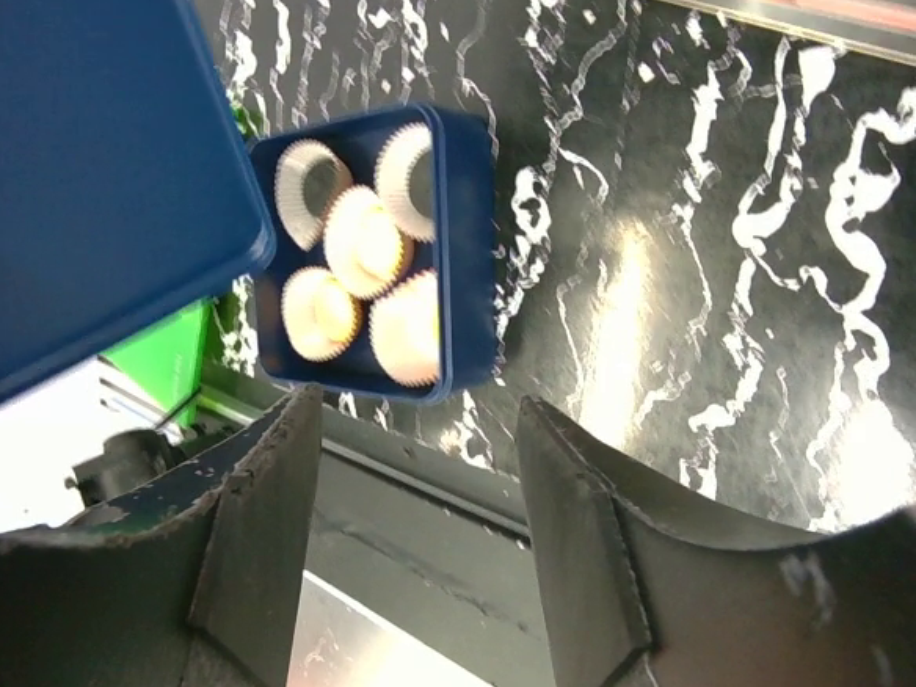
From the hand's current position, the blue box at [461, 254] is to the right.
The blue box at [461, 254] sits 14.7 in from the camera.
